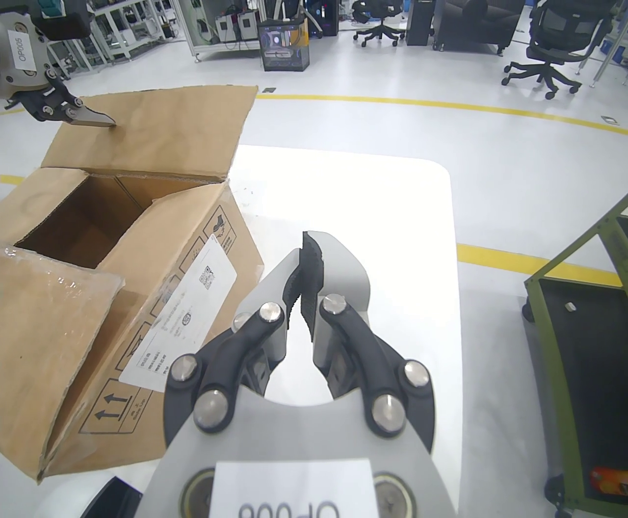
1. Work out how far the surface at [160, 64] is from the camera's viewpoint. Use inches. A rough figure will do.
The camera is 121 in from the surface at [160, 64].
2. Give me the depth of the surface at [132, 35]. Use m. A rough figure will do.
Looks like 3.41 m.
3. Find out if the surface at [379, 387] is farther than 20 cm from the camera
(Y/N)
N
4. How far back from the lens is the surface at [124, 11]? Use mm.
About 3416 mm.
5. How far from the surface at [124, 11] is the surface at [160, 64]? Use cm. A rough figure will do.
They're about 166 cm apart.
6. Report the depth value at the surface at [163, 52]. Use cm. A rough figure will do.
That's 348 cm.
